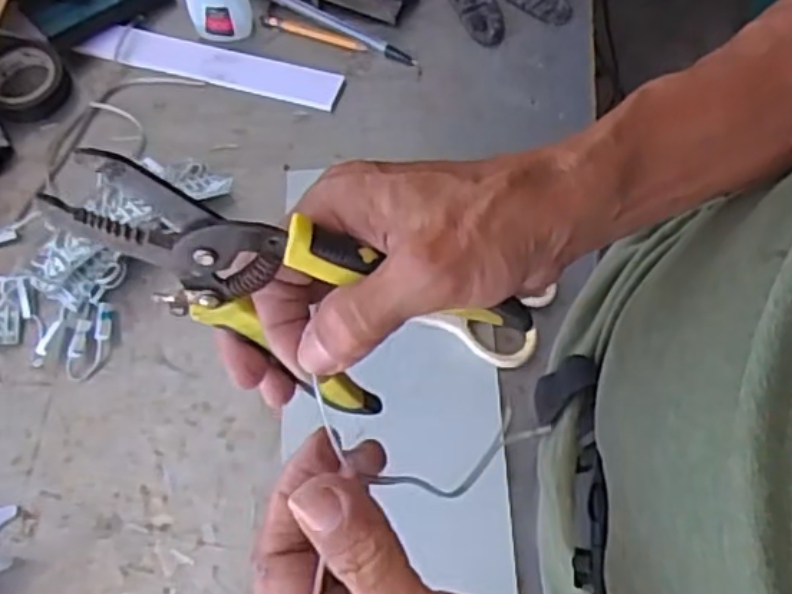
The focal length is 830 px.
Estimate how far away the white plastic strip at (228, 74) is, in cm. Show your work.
Edges: (88, 40), (339, 96)
Actual size ≈ 19.6 cm
Apparent size = √((339 − 88)² + (96 − 40)²) = 257 px
Distance from the camera = focal length × actual size ÷ apparent size = 830 × 19.6 ÷ 257 = 63.3 cm
